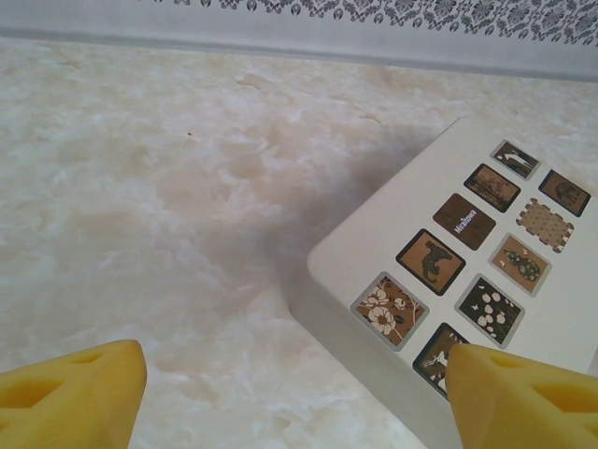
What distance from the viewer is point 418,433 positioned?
26.9cm

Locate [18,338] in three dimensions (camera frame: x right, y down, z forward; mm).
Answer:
(-202, 81, 267)

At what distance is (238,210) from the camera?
0.356 metres

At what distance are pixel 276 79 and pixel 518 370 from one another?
0.462 metres

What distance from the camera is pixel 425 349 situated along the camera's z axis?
22.0cm

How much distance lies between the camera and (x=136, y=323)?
11.23 inches

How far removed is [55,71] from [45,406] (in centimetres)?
48.0

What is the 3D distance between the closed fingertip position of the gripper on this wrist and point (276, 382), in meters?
0.202

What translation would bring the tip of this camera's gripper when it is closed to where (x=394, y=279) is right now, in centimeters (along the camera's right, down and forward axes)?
(6.7, 0.0, 15.0)

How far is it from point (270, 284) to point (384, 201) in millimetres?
120

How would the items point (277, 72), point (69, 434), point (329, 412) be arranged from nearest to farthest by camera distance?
1. point (69, 434)
2. point (329, 412)
3. point (277, 72)

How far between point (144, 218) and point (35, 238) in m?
0.089

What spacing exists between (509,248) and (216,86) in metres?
0.364

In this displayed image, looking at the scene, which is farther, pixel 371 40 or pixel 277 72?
pixel 371 40

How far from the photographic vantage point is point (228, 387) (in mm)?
271

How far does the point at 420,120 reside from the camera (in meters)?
0.474

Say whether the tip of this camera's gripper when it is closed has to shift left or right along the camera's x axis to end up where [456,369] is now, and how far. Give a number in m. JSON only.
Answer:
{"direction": "right", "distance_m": 0.040}

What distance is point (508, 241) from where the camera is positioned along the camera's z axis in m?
0.276

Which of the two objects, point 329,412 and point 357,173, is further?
point 357,173

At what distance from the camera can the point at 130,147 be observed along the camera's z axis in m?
0.379

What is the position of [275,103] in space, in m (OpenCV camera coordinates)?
(-0.022, -0.151, 0.448)

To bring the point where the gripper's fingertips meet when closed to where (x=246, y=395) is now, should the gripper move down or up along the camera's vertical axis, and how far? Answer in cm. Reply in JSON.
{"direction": "down", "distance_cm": 8.9}

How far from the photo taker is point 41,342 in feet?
0.878

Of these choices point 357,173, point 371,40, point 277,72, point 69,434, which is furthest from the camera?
point 371,40

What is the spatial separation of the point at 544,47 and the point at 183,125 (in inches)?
22.88

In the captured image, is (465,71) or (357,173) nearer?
(357,173)

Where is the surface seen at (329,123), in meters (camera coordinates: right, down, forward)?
(0.044, -0.126, 0.444)
